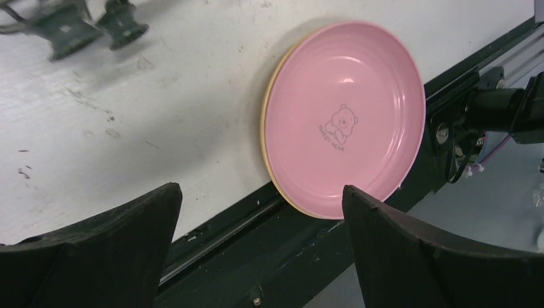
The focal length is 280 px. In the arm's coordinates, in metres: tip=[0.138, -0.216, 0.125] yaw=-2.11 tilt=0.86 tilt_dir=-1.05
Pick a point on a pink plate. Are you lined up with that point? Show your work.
Pink plate: at (346, 121)
Going straight down, the gripper lands at: (202, 157)
Offset right in the image ≈ 0.159 m
Offset up in the image ≈ 0.031 m
Image right, in the arm's axes = (cos(yaw), sin(yaw)) = (cos(-2.11), sin(-2.11)) = (-0.513, -0.858)
Image up, in the arm's axes = (-sin(yaw), cos(yaw)) = (0.858, -0.513)
Move = offset right · image right + offset up · image up = 0.159 · (-0.513, -0.858) + 0.031 · (0.858, -0.513) = (-0.055, -0.152) m
New position = tip + move = (0.138, -0.216) + (-0.055, -0.152) = (0.083, -0.368) m
Distance to move = √((-0.055)² + (-0.152)²) = 0.162 m
Lined up (within 0.02 m)? 0.162 ≥ 0.02, so no
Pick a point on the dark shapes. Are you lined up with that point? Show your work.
Dark shapes: at (64, 25)
Going straight down, the gripper lands at: (202, 157)
Offset right in the image ≈ -0.083 m
Offset up in the image ≈ 0.078 m
Image right, in the arm's axes = (cos(yaw), sin(yaw)) = (cos(-2.11), sin(-2.11)) = (-0.513, -0.858)
Image up, in the arm's axes = (-sin(yaw), cos(yaw)) = (0.858, -0.513)
Move = offset right · image right + offset up · image up = -0.083 · (-0.513, -0.858) + 0.078 · (0.858, -0.513) = (0.110, 0.031) m
New position = tip + move = (0.138, -0.216) + (0.110, 0.031) = (0.248, -0.185) m
Distance to move = √(0.110² + 0.031²) = 0.114 m
Lined up (within 0.02 m)? 0.114 ≥ 0.02, so no
